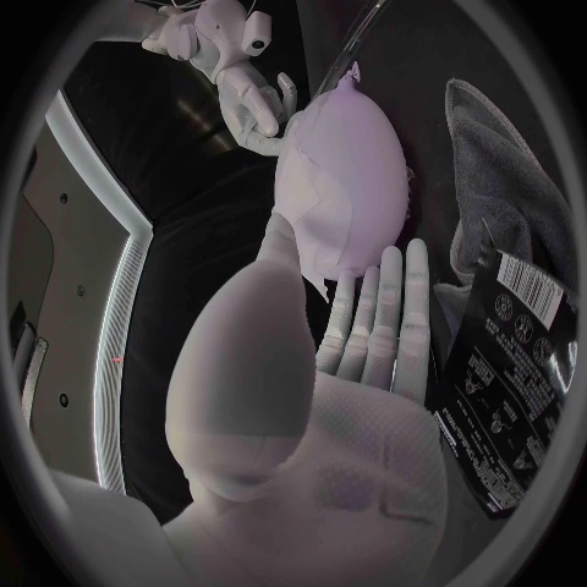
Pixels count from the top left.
Between point [413, 180] and point [148, 287], the greater distance from the camera belongs to point [148, 287].
Point [413, 180] and point [195, 294] sit about 98.3cm from each other.
The z-distance from the camera to point [250, 180] is 103.3cm.
Between point [234, 243] and point [239, 182], the more distant from the lens is point [239, 182].
Between point [195, 294] and point [210, 198], the lens is nearest to point [195, 294].
The straight-line distance between point [234, 243] and point [239, 182] is 46.1cm.
